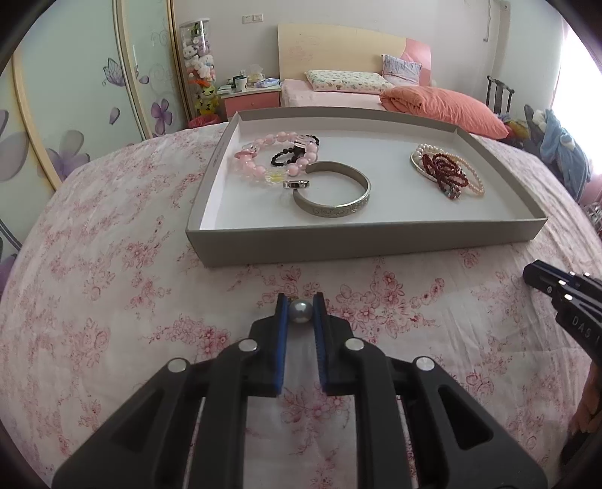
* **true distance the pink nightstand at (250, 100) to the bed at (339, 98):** 70.0 cm
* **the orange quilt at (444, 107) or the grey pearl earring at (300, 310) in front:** the grey pearl earring
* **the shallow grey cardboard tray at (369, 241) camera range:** 13.3 cm
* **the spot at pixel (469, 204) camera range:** 18.8 cm
